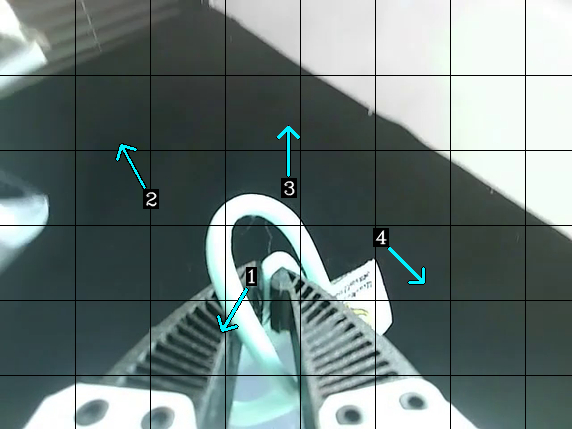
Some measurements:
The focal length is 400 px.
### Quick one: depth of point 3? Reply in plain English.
The distance between the lens and point 3 is 51.7 cm.

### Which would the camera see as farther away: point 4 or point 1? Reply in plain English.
Ranking point 4 and point 1 by depth, the farther comes out as point 4.

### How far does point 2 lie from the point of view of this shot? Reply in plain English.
Point 2 lies at roughly 49.0 cm from the camera.

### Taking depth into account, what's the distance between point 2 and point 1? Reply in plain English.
Measured point to point, point 2 and point 1 are 44.3 cm apart.

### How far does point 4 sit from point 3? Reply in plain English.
The straight-line distance between point 3 and point 4 is 25.2 cm.

